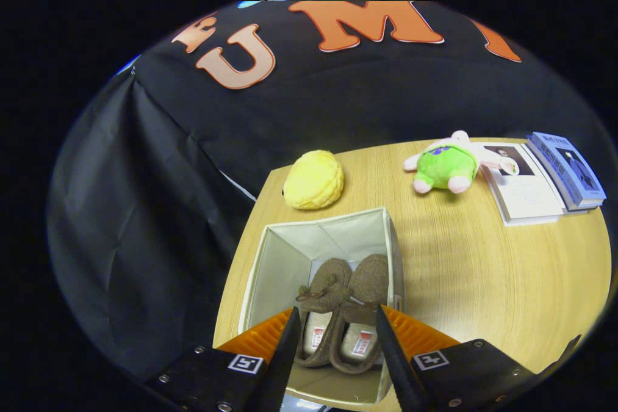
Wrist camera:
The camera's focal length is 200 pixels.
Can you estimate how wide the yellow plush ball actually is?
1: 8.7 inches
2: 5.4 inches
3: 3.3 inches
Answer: 2
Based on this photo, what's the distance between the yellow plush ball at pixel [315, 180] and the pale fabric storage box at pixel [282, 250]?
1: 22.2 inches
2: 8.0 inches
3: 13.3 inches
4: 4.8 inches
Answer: 2
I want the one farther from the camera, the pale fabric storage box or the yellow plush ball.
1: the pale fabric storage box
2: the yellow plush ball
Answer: 2
